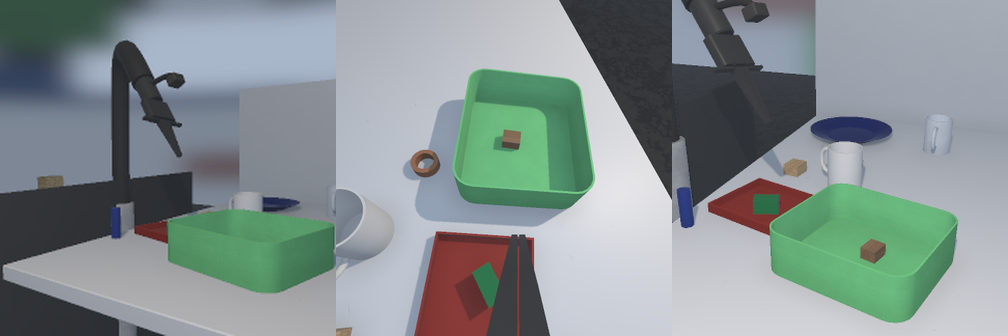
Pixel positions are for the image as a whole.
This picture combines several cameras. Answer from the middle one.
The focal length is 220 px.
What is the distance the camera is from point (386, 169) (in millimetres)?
409

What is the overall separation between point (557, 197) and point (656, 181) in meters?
0.251

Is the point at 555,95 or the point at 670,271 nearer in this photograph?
the point at 670,271

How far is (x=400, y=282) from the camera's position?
0.326m

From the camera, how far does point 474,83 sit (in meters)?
0.454

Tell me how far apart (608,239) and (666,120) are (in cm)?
163.8

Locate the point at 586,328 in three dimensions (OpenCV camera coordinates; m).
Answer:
(0.121, 0.234, 0.312)

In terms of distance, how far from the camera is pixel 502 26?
2.116 feet

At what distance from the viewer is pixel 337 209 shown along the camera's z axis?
324 millimetres

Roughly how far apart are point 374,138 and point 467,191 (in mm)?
236

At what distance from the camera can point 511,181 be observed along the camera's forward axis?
410 millimetres

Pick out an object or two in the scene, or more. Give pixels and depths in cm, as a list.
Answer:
- tray (457,285): 32.6 cm
- block (486,283): 30.1 cm
- bin (540,150): 44.6 cm

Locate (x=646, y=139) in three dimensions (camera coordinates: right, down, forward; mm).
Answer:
(988, -196, 1463)

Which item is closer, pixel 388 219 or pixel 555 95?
pixel 388 219

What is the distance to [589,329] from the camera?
12.27 inches

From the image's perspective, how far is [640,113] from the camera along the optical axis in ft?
5.165

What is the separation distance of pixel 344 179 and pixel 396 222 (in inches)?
5.00
